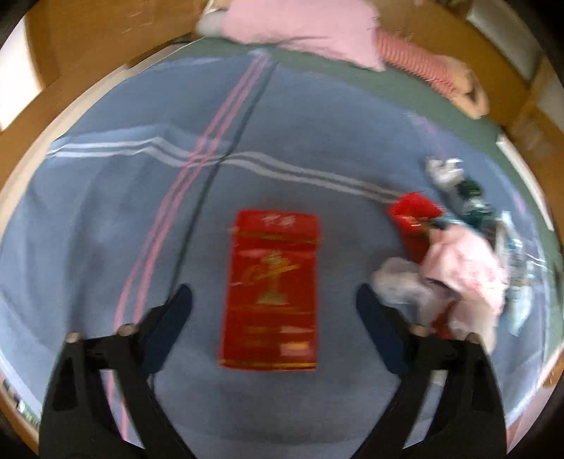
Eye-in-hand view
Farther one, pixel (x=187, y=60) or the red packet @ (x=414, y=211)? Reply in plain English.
Looks like pixel (x=187, y=60).
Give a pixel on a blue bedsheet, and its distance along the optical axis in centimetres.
(x=123, y=211), 16 centimetres
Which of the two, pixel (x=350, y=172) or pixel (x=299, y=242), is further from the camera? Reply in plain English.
Pixel (x=350, y=172) lies farther out.
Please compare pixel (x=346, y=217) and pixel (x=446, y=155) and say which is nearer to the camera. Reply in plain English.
I'd say pixel (x=346, y=217).
